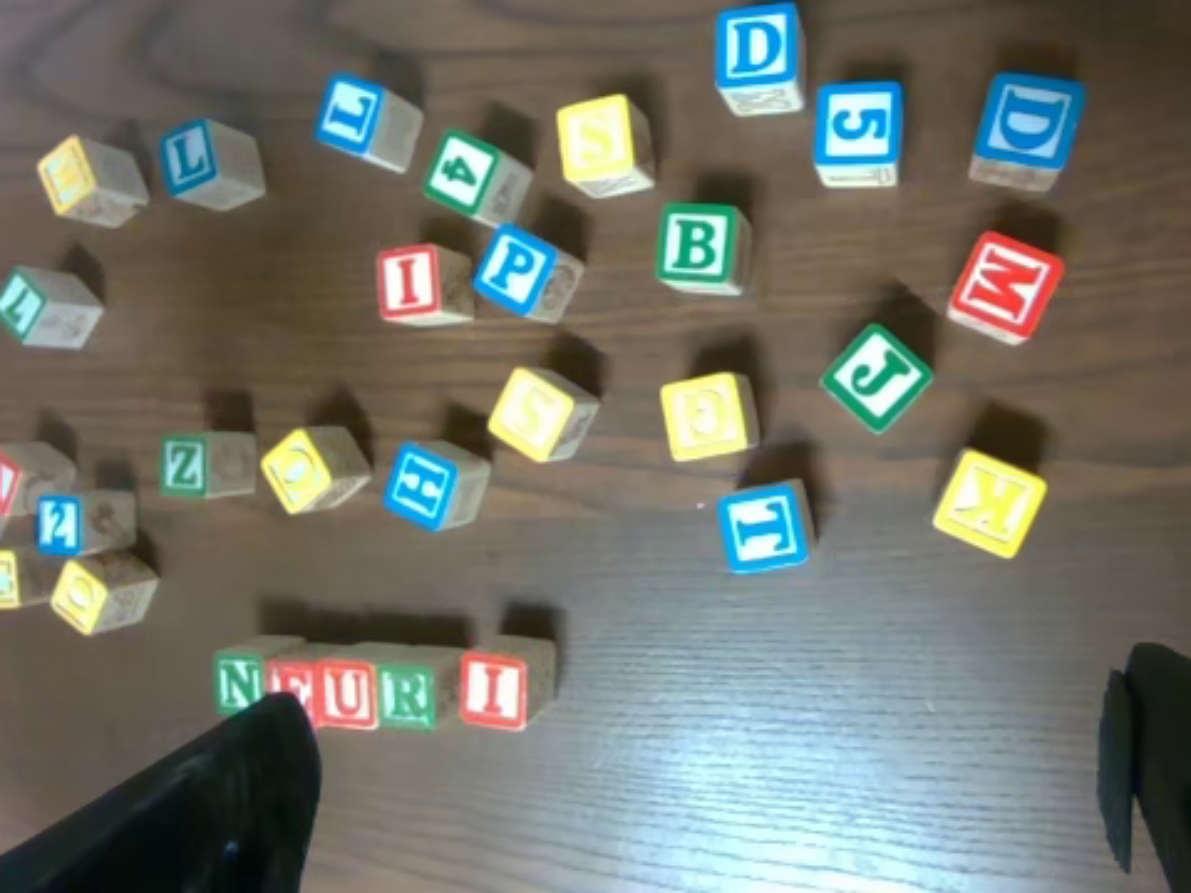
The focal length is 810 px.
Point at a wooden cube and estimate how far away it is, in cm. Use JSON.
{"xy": [93, 184], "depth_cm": 39.3}
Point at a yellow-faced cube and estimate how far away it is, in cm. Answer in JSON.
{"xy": [710, 417], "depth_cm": 31.1}
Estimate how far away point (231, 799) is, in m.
0.08
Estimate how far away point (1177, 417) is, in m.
0.29
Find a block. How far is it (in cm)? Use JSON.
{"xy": [991, 497], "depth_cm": 28.3}
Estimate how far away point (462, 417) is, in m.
0.37
